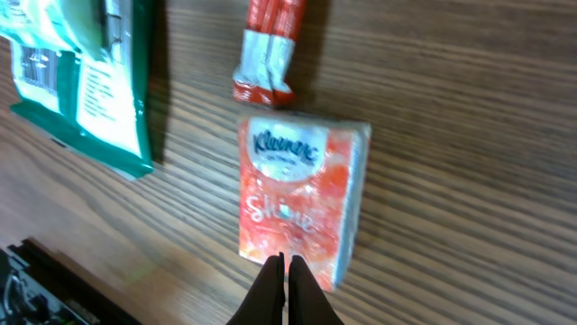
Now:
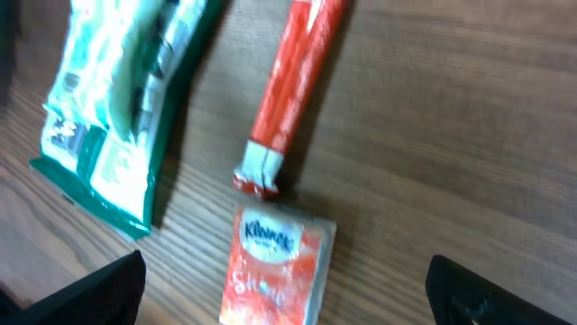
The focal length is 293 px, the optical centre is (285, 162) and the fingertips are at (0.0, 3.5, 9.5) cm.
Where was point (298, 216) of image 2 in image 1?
[320, 119]
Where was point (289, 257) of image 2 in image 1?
[313, 171]
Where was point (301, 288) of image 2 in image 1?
[332, 207]
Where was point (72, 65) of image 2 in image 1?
out of view
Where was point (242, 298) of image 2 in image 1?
[262, 227]
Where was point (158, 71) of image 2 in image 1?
out of view
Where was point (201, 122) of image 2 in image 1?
[185, 23]
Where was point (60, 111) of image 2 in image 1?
[18, 36]
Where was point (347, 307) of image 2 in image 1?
[389, 226]
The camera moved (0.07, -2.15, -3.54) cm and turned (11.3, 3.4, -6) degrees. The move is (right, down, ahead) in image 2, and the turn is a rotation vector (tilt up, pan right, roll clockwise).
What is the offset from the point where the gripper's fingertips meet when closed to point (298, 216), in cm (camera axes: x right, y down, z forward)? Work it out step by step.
In image 1: (320, 119)
Lens distortion: small
Corrected for the turn = (320, 119) rotated by (-11.3, -3.4, 6) degrees = (303, 180)
Disparity in y = 180 - 216 = -36 px
Pixels from centre = 180 - 162 = 18 px
Depth = (focal length × move down - pixels from centre × move ahead) / disparity = (293 × (-2.15) - 18 × (-3.54)) / (-36) = (-629.95 - (-63.72)) / (-36) = -566.23 / (-36) = 15.7 cm
Right of the camera = (x - centre x) × depth / focal length = (298 - 285) × 15.7 / 293 = 0.7 cm
Down from the camera = (y - centre y) × depth / focal length = (216 - 162) × 15.7 / 293 = 2.9 cm
From the fingertips = (right, down, depth) - fingertips = (0.7, 2.9, 15.7) - (0.0, 3.5, 9.5) = (0.7, -0.6, 6.2) cm
Between the fingers? no
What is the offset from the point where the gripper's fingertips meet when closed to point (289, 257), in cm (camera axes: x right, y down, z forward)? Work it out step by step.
In image 1: (313, 171)
Lens distortion: small
Corrected for the turn = (313, 171) rotated by (-11.3, -3.4, 6) degrees = (292, 232)
Disparity in y = 232 - 257 = -25 px
Pixels from centre = 232 - 162 = 70 px
Depth = (focal length × move down - pixels from centre × move ahead) / disparity = (293 × (-2.15) - 70 × (-3.54)) / (-25) = (-629.95 - (-247.8)) / (-25) = -382.15 / (-25) = 15.3 cm
Right of the camera = (x - centre x) × depth / focal length = (289 - 285) × 15.3 / 293 = 0.2 cm
Down from the camera = (y - centre y) × depth / focal length = (257 - 162) × 15.3 / 293 = 5.0 cm
From the fingertips = (right, down, depth) - fingertips = (0.2, 5.0, 15.3) - (0.0, 3.5, 9.5) = (0.2, 1.5, 5.8) cm
Between the fingers? no
